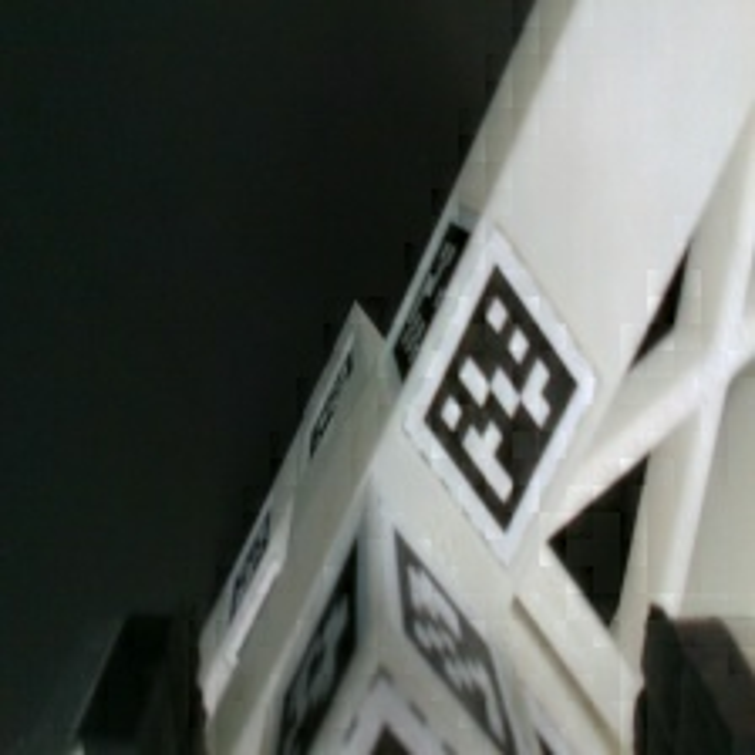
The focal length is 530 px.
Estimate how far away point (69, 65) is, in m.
0.175
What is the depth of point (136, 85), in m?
0.177
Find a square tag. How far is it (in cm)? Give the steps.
Location: (500, 392)
Edge pixels: (430, 361), (571, 432)
Size in the image = √((571 - 430)² + (432 - 361)²) = 158 px
Physical size ≈ 2.9 cm
Distance from the camera = focal length × physical size / size in the image = 530 × 2.9 / 158 = 9.7 cm
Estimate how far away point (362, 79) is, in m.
0.183
